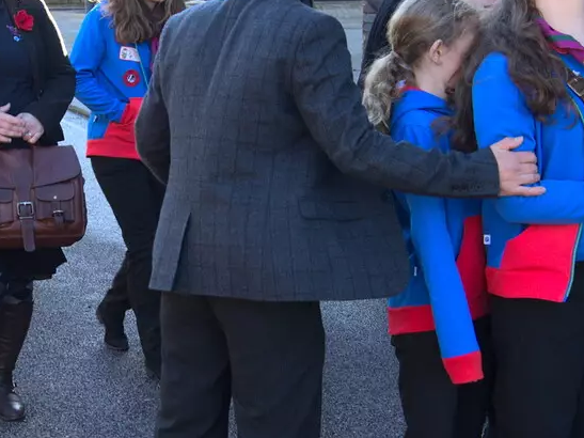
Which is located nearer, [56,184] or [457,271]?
[457,271]

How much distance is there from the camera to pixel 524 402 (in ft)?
12.1

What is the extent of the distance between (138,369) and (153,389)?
0.32m

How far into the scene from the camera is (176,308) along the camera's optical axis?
3.83m

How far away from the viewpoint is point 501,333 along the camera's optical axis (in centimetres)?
369

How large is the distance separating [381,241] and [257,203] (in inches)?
13.2

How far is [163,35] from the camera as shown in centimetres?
385

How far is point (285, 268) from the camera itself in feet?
11.6

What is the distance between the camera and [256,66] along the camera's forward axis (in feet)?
11.6

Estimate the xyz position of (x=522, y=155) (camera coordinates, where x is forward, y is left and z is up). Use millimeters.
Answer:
(3501, -562, 156)

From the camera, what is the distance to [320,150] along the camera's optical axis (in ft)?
12.0

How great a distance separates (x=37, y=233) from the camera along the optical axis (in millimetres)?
5299

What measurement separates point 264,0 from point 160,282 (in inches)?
30.8

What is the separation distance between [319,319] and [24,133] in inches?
79.8

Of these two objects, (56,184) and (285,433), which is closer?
(285,433)

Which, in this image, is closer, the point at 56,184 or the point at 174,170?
the point at 174,170

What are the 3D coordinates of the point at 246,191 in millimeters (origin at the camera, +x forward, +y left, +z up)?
(3604, 119, 70)

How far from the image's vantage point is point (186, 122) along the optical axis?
368 centimetres

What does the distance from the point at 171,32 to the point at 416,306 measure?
0.98 meters

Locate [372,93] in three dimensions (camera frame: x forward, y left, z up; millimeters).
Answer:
(3819, -214, 340)

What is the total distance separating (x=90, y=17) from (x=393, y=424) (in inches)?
86.4
